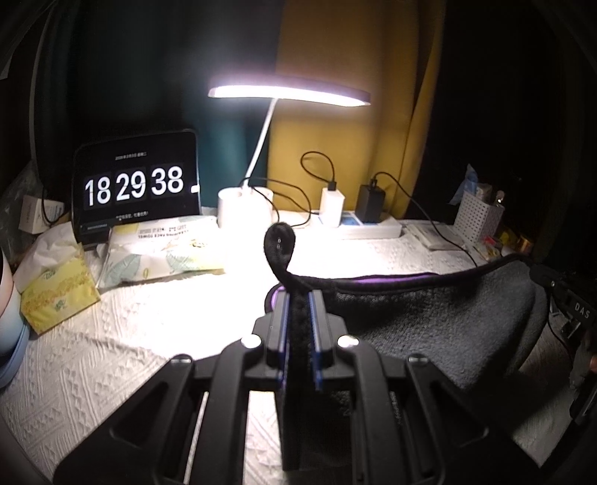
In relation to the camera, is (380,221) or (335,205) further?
(380,221)

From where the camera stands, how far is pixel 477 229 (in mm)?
423

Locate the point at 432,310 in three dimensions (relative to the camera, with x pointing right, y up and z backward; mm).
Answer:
(90, -46, -128)

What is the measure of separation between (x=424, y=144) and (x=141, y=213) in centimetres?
54.7

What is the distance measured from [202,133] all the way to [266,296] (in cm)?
29.7

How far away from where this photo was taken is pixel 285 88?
0.16 m

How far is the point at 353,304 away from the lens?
5.24 inches

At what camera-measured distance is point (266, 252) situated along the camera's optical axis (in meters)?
0.14

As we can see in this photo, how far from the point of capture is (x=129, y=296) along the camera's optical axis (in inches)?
8.95

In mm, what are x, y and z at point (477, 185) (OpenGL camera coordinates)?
(424, 130, -402)

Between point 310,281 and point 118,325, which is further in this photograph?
point 118,325

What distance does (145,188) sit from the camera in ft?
1.03

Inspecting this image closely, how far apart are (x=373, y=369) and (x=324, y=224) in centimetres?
34.5

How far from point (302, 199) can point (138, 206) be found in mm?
311

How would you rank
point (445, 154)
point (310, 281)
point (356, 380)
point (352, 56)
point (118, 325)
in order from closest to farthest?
point (356, 380)
point (310, 281)
point (118, 325)
point (352, 56)
point (445, 154)

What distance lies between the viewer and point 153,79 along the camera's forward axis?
11.01 inches

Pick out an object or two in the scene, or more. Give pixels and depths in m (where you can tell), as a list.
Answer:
- clock screen (134, 186): 0.303 m
- thin purple strip (392, 280)
- lit desk lamp (287, 93): 0.175 m
- towel (440, 317): 0.124 m
- white textured tablecloth (111, 354)

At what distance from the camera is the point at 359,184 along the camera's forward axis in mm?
436
